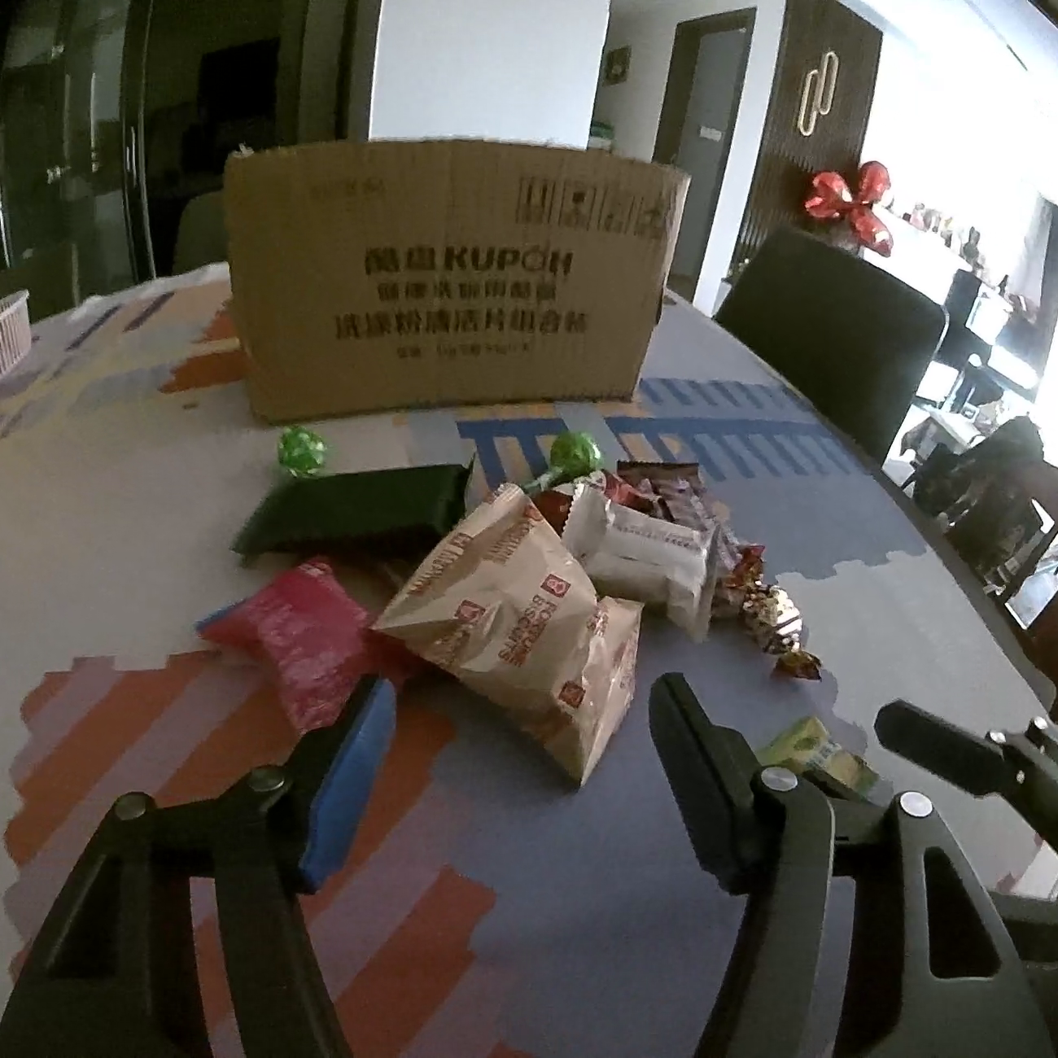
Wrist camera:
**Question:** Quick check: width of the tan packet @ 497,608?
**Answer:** 4.6 centimetres

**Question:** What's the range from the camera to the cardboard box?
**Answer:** 21.1 centimetres

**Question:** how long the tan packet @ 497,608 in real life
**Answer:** 7.8 centimetres

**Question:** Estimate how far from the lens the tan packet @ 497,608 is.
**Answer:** 13.6 centimetres

